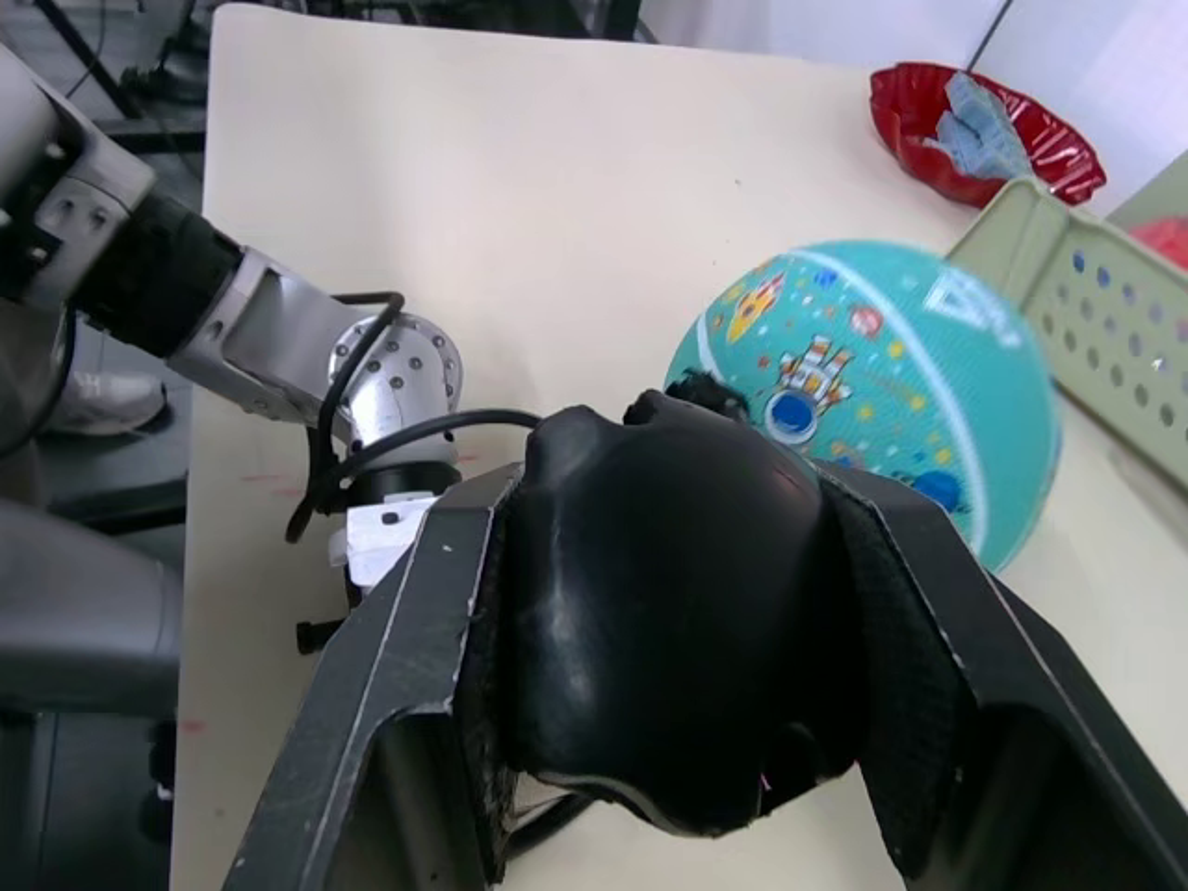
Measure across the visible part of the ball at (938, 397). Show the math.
Physical size ≈ 14.8 cm
Endpoints: (738, 281), (1056, 465)
Size in the image = sqrt((1056 - 738)^2 + (465 - 281)^2) = 367 px
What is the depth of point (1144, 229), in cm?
55.5
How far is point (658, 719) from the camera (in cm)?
6.8
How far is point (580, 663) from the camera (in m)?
0.069
